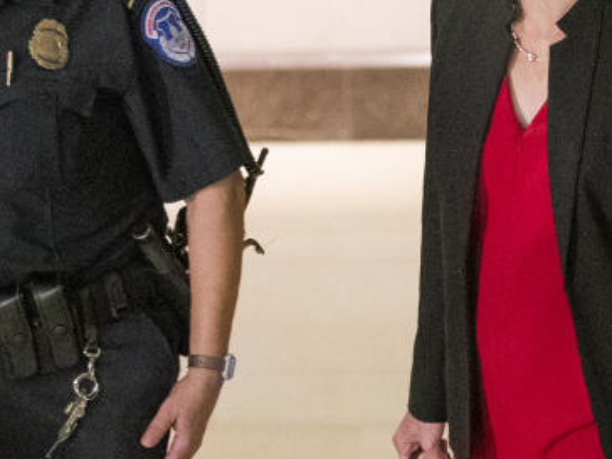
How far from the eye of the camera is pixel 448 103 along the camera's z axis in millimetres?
6581

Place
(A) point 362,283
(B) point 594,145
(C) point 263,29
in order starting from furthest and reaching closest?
(C) point 263,29
(A) point 362,283
(B) point 594,145

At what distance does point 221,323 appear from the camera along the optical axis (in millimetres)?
6989

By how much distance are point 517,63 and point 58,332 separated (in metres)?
0.75

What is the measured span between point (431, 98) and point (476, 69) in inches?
11.2

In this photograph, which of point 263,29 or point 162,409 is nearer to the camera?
point 162,409

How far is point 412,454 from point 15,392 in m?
0.61

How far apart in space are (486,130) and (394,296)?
8668 millimetres

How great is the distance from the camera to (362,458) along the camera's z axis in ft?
39.6

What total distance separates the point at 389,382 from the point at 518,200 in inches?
274

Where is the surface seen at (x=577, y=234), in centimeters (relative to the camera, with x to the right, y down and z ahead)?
(35, 1, 628)

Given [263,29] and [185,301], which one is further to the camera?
[263,29]

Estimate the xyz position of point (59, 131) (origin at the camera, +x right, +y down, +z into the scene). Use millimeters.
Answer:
(-337, -133, 6692)

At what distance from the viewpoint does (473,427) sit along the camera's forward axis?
6660 millimetres

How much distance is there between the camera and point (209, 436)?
1255 cm

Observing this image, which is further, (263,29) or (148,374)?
(263,29)

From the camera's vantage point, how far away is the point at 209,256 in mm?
6919

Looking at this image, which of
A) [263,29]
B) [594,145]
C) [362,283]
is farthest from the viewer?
[263,29]

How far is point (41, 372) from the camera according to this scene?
681 cm

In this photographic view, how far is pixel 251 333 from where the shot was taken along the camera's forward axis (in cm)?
1443

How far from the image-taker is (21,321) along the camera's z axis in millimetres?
6732

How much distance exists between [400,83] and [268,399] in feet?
21.7

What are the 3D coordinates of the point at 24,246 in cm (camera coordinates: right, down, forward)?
(-39, 2, 677)
